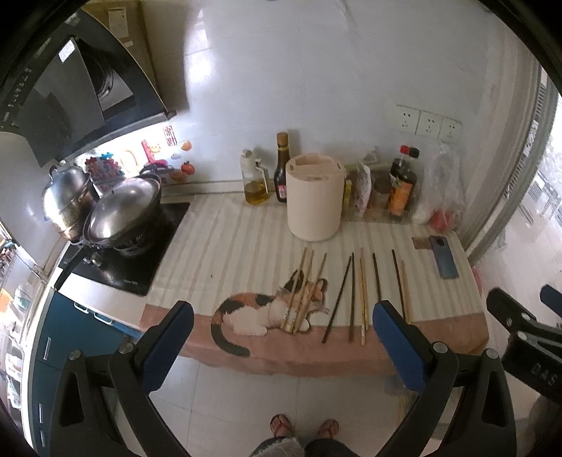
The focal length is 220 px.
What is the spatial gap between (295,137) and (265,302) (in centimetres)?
44.9

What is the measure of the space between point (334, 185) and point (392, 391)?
103.4 cm

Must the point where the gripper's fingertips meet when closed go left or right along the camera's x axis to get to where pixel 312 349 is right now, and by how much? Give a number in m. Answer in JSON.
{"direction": "right", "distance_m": 0.061}

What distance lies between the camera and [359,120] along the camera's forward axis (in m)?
0.49

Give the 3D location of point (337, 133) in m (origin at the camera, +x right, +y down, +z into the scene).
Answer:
(0.155, -0.301, 0.536)

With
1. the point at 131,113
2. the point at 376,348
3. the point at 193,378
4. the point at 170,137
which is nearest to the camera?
the point at 376,348

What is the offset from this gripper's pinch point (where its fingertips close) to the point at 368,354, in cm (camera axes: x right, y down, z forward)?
(17.7, 19.6, 23.6)

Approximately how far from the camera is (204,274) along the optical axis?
1.698ft

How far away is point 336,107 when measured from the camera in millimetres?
478

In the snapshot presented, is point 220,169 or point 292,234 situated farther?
point 220,169

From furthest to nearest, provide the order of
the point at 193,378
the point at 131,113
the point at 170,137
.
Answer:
the point at 193,378 > the point at 170,137 > the point at 131,113

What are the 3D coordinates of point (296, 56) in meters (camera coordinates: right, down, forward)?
(0.037, -0.447, 0.379)

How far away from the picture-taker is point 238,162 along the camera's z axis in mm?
651

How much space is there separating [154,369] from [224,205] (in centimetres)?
65.5

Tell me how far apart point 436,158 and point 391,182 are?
15.6 centimetres

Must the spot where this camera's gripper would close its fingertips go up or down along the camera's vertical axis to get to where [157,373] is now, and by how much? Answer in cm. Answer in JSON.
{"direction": "down", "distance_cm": 2.1}

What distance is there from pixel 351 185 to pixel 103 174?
1029 mm

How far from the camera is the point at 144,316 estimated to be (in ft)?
1.43

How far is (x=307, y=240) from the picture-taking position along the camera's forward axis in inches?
21.86

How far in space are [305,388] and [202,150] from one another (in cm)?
114.1

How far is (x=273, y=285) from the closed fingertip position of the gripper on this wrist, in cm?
36.3

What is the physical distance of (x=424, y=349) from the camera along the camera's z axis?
64 mm

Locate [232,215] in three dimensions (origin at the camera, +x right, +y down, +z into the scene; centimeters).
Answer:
(-15.2, -7.7, 64.7)

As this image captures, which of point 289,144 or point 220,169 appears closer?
point 289,144

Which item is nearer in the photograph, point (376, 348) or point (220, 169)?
point (376, 348)

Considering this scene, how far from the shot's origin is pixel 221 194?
2.373ft

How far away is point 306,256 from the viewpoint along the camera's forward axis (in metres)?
0.53
